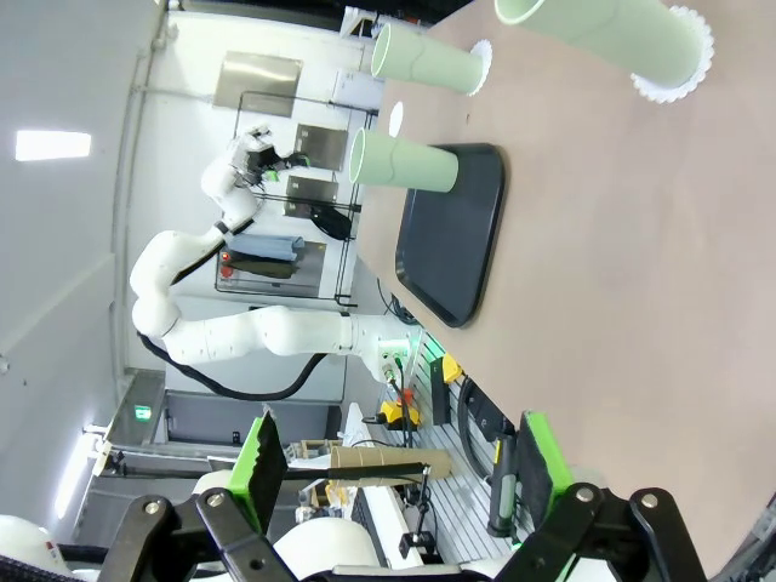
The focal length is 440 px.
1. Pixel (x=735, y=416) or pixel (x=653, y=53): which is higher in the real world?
Pixel (x=653, y=53)
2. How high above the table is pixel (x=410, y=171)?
8.2 cm
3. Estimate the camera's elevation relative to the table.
30.3 cm
